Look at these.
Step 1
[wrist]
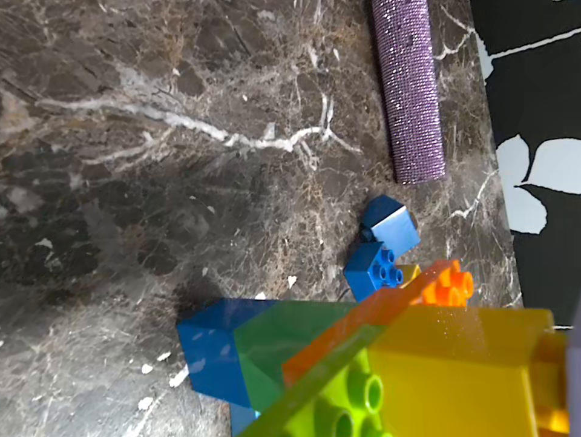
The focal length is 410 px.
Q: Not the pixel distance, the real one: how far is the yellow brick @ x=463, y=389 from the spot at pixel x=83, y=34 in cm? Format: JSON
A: {"estimate_cm": 17.8}
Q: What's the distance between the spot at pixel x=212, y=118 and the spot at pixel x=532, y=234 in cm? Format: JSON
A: {"estimate_cm": 61.8}
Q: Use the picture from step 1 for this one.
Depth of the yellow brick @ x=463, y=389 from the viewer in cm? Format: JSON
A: {"estimate_cm": 10.3}
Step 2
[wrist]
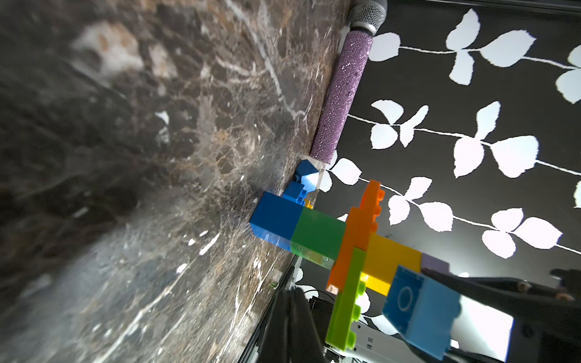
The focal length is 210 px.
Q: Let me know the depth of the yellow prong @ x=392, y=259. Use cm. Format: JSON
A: {"estimate_cm": 16.2}
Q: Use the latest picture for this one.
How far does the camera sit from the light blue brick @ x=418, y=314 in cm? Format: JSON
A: {"estimate_cm": 11.0}
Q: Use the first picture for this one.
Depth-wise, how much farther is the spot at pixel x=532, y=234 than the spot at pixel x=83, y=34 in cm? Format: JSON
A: {"estimate_cm": 50.9}
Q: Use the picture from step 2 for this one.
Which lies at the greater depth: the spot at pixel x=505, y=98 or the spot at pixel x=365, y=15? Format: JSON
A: {"estimate": "spot at pixel x=505, y=98"}
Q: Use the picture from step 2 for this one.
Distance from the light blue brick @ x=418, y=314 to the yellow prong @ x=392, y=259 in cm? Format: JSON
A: {"estimate_cm": 5.4}
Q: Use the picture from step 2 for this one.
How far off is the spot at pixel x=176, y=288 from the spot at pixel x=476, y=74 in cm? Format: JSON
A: {"estimate_cm": 79.3}
